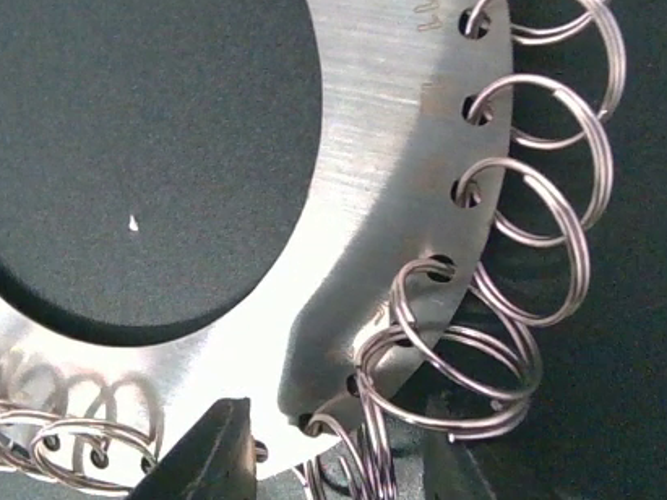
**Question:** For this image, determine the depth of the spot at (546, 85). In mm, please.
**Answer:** Approximately 78 millimeters.

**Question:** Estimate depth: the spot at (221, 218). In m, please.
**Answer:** Around 0.105 meters.

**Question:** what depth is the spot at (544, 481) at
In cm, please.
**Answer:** Depth: 9.6 centimeters.

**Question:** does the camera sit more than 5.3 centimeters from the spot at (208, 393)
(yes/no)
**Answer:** yes

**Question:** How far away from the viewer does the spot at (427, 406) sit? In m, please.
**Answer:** It's about 0.098 meters away.

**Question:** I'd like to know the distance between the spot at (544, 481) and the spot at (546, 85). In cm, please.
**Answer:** Roughly 5.8 centimeters in a straight line.

